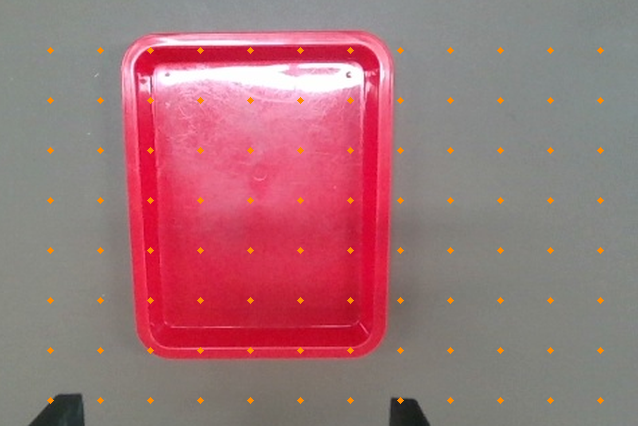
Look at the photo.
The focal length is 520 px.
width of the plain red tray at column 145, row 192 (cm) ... 26.3
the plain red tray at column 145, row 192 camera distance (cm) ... 53.1
